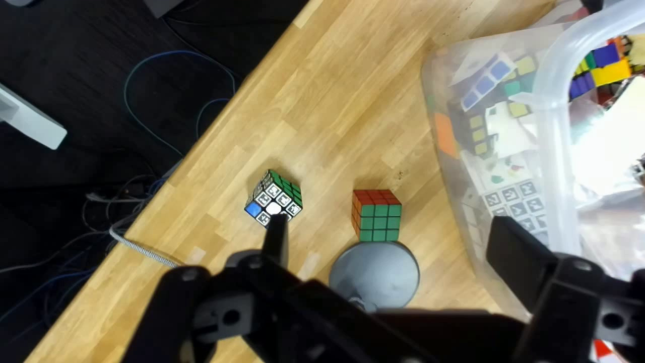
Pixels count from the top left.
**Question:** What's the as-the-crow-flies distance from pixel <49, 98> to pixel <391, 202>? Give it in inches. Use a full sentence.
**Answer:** Between pixel <49, 98> and pixel <391, 202>, the distance is 44.5 inches.

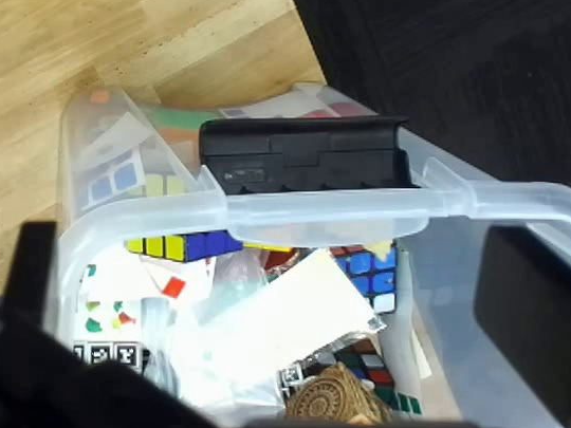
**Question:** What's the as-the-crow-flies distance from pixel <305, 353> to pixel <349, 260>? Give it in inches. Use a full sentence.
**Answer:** Between pixel <305, 353> and pixel <349, 260>, the distance is 3.0 inches.

